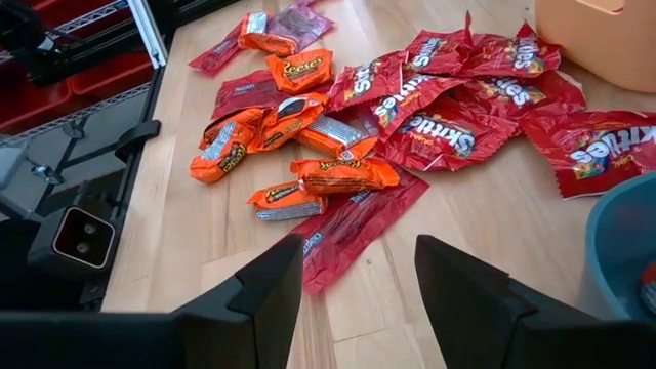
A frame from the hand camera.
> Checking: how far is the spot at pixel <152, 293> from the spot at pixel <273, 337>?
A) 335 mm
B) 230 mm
B)
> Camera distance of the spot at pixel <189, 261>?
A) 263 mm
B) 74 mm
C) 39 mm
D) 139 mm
A)
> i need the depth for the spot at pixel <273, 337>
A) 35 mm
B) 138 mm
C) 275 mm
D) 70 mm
D)
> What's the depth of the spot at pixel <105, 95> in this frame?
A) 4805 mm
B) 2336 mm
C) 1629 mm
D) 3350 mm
C)
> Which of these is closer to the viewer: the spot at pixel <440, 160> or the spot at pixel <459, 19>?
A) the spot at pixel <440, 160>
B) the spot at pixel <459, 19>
A)
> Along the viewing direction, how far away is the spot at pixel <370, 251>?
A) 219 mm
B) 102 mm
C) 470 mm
A)
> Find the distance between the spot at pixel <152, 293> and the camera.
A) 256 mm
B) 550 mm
A)
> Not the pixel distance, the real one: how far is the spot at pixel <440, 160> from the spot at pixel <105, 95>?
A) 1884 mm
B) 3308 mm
A)
